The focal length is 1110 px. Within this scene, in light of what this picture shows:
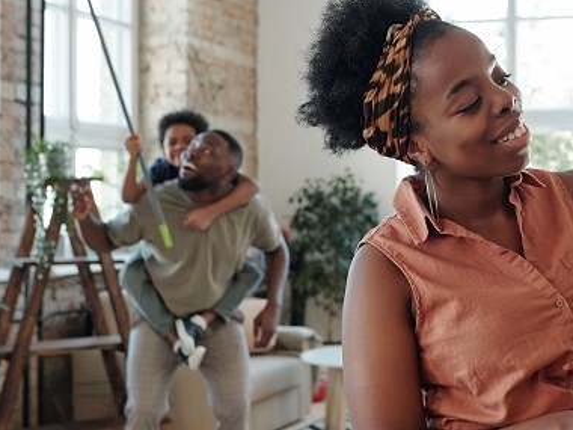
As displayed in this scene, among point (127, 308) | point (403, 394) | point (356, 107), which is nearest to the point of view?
point (403, 394)

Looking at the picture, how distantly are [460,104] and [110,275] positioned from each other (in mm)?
3980

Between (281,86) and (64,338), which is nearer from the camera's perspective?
(64,338)

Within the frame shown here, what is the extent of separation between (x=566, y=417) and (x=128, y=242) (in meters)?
3.06

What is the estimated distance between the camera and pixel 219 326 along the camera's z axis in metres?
3.97

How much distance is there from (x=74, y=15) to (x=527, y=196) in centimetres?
521

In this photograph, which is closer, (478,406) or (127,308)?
(478,406)

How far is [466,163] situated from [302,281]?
592 centimetres

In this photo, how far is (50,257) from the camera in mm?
4866

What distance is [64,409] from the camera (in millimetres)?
5751

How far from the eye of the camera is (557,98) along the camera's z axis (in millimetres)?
7431

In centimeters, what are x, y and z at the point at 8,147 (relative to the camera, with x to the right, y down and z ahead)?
(-132, -32, 546)

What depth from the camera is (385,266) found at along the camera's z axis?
134cm

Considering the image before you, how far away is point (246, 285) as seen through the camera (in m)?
4.08

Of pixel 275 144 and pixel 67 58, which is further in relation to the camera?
pixel 275 144

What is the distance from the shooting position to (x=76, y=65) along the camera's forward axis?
20.8 ft

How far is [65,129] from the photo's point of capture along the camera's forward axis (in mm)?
6259

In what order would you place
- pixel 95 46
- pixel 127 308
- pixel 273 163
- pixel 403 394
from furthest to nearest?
pixel 273 163, pixel 95 46, pixel 127 308, pixel 403 394

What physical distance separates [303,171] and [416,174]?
6.25m

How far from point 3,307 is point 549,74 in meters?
4.24

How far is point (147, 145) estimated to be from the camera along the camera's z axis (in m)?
7.00

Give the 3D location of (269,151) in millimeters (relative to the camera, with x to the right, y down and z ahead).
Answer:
(-119, -447, 7885)

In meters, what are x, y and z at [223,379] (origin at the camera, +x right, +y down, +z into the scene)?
(-0.22, 0.58, 3.94)
